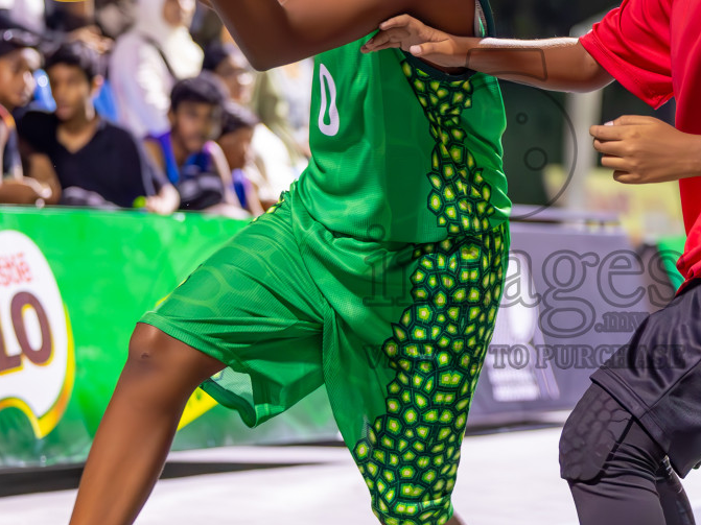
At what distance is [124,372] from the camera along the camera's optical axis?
306 centimetres

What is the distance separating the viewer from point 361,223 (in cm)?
315

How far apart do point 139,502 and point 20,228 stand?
3273 mm

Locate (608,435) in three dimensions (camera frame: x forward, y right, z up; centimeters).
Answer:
(271, 44, -30)

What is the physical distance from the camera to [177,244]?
21.7 feet

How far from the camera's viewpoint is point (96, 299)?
633cm

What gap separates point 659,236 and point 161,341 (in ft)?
29.4

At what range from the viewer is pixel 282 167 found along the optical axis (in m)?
10.2

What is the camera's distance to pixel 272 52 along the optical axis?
2.77 m

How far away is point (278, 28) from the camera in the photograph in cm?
276

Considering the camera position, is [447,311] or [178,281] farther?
[178,281]

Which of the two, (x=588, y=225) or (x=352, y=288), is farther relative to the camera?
(x=588, y=225)

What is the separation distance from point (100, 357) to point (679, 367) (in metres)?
3.93

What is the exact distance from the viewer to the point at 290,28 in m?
2.79

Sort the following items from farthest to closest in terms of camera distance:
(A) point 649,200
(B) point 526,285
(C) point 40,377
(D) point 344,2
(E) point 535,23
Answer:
(E) point 535,23
(A) point 649,200
(B) point 526,285
(C) point 40,377
(D) point 344,2

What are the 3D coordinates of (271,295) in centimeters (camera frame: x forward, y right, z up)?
(312, -15, -6)

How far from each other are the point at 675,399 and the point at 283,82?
871 cm

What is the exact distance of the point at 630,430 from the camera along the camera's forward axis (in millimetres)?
2708

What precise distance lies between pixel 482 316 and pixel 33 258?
3.21m

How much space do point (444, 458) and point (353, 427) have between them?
0.20 metres

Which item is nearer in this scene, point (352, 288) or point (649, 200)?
point (352, 288)

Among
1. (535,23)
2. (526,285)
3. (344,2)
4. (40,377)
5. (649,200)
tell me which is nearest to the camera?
(344,2)

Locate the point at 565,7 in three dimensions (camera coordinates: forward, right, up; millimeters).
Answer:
(17650, 2394, 2849)
